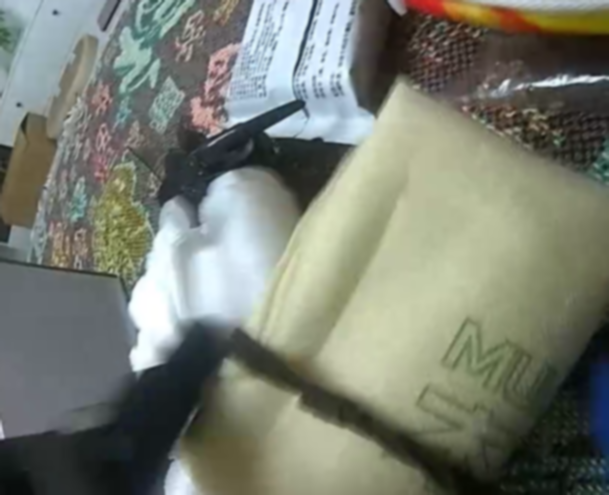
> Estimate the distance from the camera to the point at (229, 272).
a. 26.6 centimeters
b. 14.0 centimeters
b
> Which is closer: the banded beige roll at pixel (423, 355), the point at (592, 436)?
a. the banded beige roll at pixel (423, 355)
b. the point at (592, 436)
a
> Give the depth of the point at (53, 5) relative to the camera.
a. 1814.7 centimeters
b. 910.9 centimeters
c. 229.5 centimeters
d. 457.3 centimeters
c
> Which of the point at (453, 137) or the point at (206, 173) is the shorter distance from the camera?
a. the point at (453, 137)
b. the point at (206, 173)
a
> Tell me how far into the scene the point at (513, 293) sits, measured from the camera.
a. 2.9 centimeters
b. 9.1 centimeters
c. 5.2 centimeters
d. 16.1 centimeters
b
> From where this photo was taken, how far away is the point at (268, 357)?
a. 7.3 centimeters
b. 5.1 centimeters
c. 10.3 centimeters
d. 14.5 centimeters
c
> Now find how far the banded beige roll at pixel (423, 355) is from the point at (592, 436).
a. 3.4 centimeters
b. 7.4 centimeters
b
